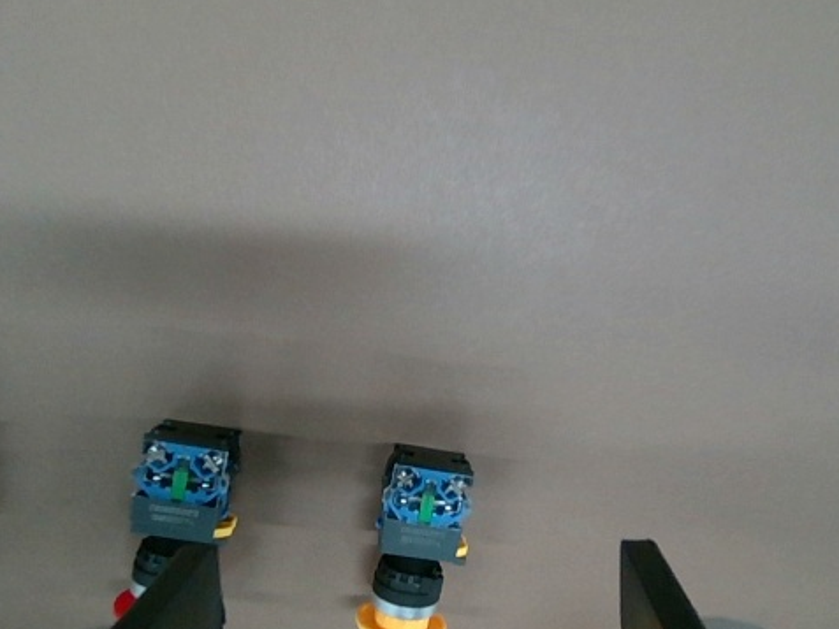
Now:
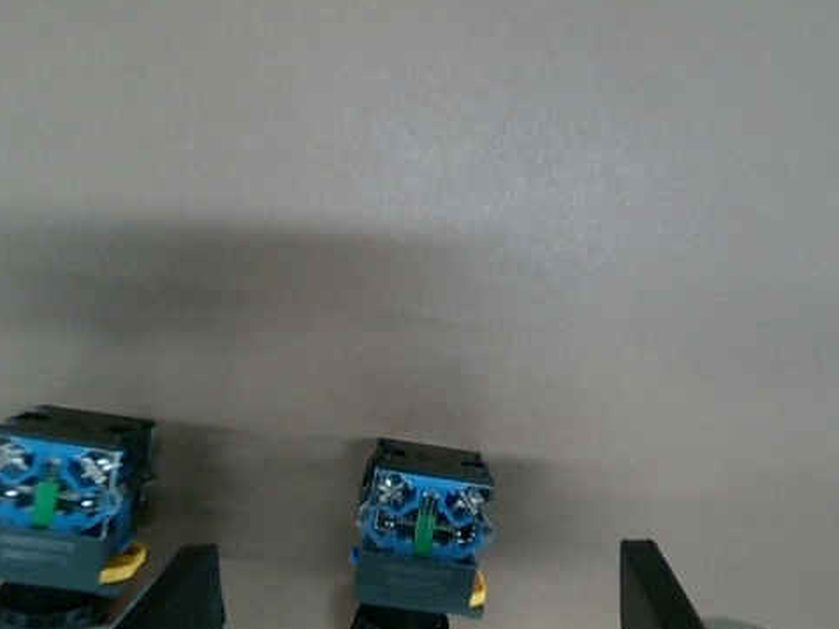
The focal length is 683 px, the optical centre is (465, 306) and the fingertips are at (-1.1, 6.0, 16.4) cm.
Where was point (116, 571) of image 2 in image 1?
[222, 531]
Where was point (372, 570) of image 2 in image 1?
[391, 531]
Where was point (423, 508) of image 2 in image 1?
[426, 490]
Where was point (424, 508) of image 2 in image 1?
[426, 490]
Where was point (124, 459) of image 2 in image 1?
[229, 457]
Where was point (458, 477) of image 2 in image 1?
[449, 470]
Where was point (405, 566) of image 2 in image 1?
[414, 529]
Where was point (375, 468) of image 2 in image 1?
[394, 463]
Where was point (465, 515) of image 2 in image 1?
[454, 495]
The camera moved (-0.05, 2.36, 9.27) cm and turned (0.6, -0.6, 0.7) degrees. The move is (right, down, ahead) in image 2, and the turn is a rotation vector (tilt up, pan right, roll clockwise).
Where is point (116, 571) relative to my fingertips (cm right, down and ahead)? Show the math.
Same point in image 1: (222, 531)
Lens distortion: small
With the camera's turn undone = (222, 531) rotated by (-0.6, 0.6, -0.7) degrees = (232, 541)
Parallax in x = 232 - 116 = 116 px
Pixels from centre = 232 - 465 = -233 px
Depth = (focal length * move right - pixels from centre * move ahead) / parallax = (683 * (-0.05) - (-233) * 9.27) / 116 = (-34.15 - (-2159.91)) / 116 = 2125.76 / 116 = 18.3 cm
Right of the camera = (x - centre x) * depth / focal length = (116 - 465) * 18.3 / 683 = -9.4 cm
Down from the camera = (y - centre y) * depth / focal length = (571 - 306) * 18.3 / 683 = 7.1 cm
Offset = (right, down, depth) - fingertips = (-9.4, 7.1, 18.3) - (-1.1, 6.0, 16.4) = (-8.3, 1.1, 1.9) cm
Between the fingers? no
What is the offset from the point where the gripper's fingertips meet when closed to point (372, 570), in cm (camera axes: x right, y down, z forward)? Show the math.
Same point in image 1: (391, 531)
Lens distortion: small
With the camera's turn undone = (391, 531) rotated by (-0.6, 0.6, -0.7) degrees = (401, 540)
Parallax in y = 540 - 570 = -30 px
Pixels from centre = 540 - 306 = 234 px
Depth = (focal length * move down - pixels from centre * move ahead) / parallax = (683 * 2.36 - 234 * 9.27) / (-30) = (1611.88 - 2169.18) / (-30) = -557.3 / (-30) = 18.6 cm
Right of the camera = (x - centre x) * depth / focal length = (372 - 465) * 18.6 / 683 = -2.5 cm
Down from the camera = (y - centre y) * depth / focal length = (570 - 306) * 18.6 / 683 = 7.2 cm
Offset = (right, down, depth) - fingertips = (-2.5, 7.2, 18.6) - (-1.1, 6.0, 16.4) = (-1.4, 1.2, 2.2) cm
Between the fingers? no
